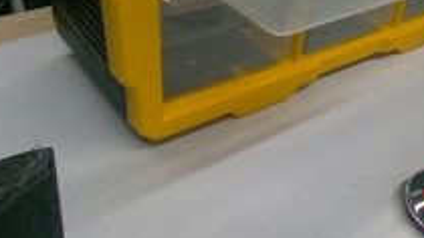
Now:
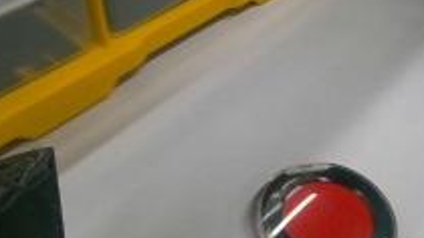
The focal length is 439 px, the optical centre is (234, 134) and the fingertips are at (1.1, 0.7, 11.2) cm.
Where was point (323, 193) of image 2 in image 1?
out of view
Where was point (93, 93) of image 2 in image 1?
[281, 94]
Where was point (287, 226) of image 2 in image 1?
out of view
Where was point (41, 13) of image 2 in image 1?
[246, 32]
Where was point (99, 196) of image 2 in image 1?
[286, 162]
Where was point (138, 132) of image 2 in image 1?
[311, 126]
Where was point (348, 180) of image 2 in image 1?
out of view
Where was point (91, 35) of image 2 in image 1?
[289, 53]
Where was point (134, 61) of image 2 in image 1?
[311, 76]
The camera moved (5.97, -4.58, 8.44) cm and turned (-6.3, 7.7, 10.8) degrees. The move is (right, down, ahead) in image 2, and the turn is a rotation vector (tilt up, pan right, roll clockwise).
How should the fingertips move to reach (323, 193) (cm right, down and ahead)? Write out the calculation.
Match in image 1: out of view, so can't triangulate
Depth ≈ 20.2 cm
Right of the camera = (x - centre x) · depth / focal length = (323 - 234) · 20.2 / 439 = 4.1 cm
Down from the camera = (y - centre y) · depth / focal length = (193 - 134) · 20.2 / 439 = 2.7 cm
From the fingertips = (right, down, depth) - fingertips = (4.1, 2.7, 20.2) - (1.1, 0.7, 11.2) = (3.0, 2.0, 9.0) cm
Between the fingers? no
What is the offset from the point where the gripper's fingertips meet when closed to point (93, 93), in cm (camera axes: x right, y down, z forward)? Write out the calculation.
Match in image 1: (281, 94)
Lens distortion: small
With the camera's turn undone = (281, 94) rotated by (6.3, -7.7, -10.8) degrees = (209, 42)
Disparity in x = 209 - 93 = 116 px
Pixels from centre = 209 - 234 = -25 px
Depth = (focal length · move right - pixels from centre · move ahead) / disparity = (439 · 5.97 - (-25) · 8.44) / 116 = (2620.83 - (-211)) / 116 = 2831.83 / 116 = 24.4 cm
Right of the camera = (x - centre x) · depth / focal length = (93 - 234) · 24.4 / 439 = -7.8 cm
Down from the camera = (y - centre y) · depth / focal length = (93 - 134) · 24.4 / 439 = -2.3 cm
From the fingertips = (right, down, depth) - fingertips = (-7.8, -2.3, 24.4) - (1.1, 0.7, 11.2) = (-8.9, -3.0, 13.2) cm
Between the fingers? no
